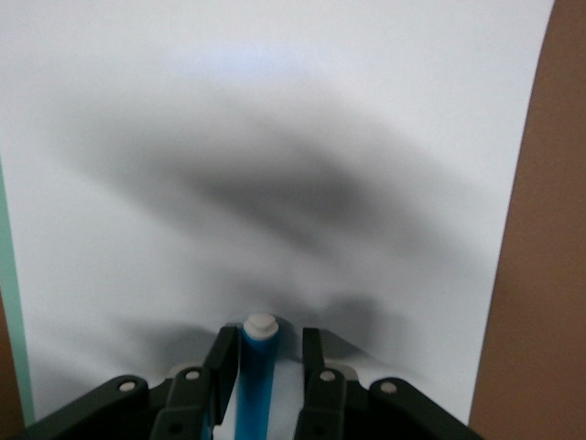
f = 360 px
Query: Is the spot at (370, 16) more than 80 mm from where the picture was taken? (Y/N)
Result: Y.
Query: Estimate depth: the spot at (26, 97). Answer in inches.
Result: Around 5.5 in.
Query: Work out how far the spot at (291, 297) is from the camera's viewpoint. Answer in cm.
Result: It's 15.7 cm away.
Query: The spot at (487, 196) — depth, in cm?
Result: Depth: 14.5 cm.
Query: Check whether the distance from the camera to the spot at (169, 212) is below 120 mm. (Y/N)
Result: N.
